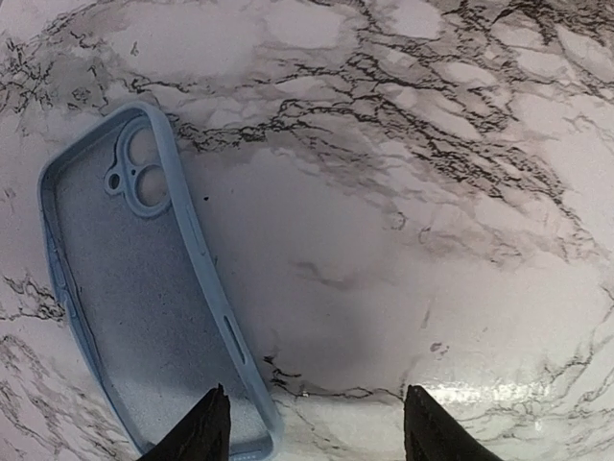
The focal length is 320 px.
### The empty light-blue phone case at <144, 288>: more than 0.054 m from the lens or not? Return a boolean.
true

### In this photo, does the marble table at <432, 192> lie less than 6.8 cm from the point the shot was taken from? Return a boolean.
false

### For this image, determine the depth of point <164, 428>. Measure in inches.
approximately 4.8 in

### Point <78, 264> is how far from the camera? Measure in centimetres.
approximately 12.0 cm

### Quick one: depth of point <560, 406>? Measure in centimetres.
approximately 10.7 cm

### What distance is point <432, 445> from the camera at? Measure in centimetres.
approximately 6.7 cm

